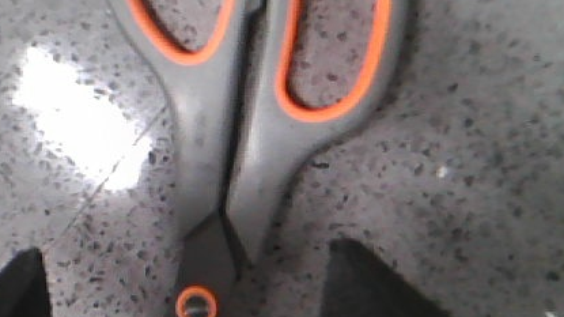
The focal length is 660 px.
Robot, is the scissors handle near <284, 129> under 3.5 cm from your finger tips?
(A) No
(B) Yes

(A)

